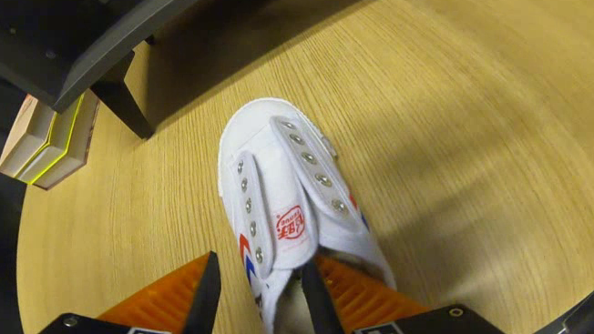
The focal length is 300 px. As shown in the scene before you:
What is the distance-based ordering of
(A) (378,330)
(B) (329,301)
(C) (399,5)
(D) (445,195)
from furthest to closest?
(C) (399,5) > (D) (445,195) > (B) (329,301) > (A) (378,330)

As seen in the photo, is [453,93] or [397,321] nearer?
[397,321]

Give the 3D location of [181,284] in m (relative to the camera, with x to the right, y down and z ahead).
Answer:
(-0.048, 0.060, 0.114)

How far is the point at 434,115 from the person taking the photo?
18.6 centimetres

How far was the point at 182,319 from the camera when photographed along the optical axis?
88mm

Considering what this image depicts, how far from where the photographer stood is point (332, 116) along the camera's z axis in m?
0.22

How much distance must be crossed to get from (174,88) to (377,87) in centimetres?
24.3

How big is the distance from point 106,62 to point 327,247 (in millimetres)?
247

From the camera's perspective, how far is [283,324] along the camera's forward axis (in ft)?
0.48

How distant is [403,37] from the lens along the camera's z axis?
0.22m

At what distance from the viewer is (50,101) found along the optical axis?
0.714 ft

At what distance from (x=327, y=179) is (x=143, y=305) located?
0.12 meters

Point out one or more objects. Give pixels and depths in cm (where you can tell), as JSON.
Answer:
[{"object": "wooden tabletop", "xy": [488, 97]}, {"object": "white shoe", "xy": [286, 197], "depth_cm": 16.1}]

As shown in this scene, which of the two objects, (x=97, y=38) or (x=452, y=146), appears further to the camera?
(x=97, y=38)

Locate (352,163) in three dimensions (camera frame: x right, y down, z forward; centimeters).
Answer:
(3.7, -0.2, 19.9)

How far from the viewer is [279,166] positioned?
172 mm

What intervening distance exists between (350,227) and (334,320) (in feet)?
0.22

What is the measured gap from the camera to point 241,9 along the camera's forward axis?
13.42 inches
